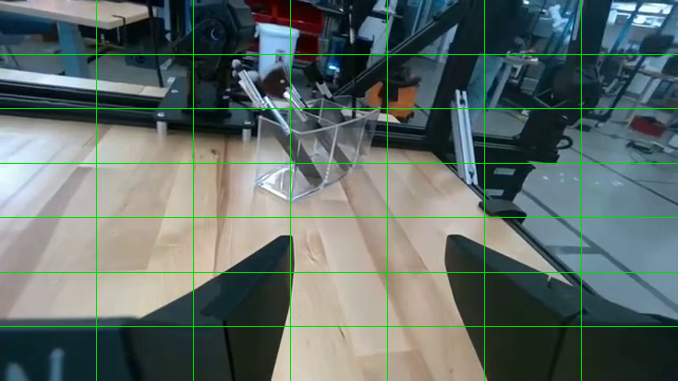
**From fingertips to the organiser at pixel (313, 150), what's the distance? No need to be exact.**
260 millimeters.

